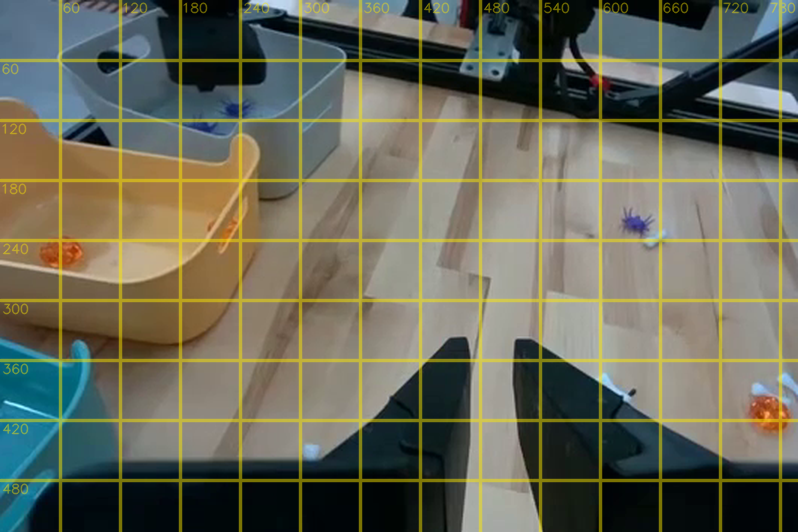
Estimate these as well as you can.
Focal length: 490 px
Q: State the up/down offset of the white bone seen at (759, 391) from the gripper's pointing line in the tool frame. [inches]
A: down: 5.2
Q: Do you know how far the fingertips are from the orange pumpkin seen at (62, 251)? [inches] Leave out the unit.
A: 14.2
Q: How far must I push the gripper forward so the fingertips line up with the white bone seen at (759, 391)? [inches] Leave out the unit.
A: 7.4
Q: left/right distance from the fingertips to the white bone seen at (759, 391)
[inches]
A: right: 7.9
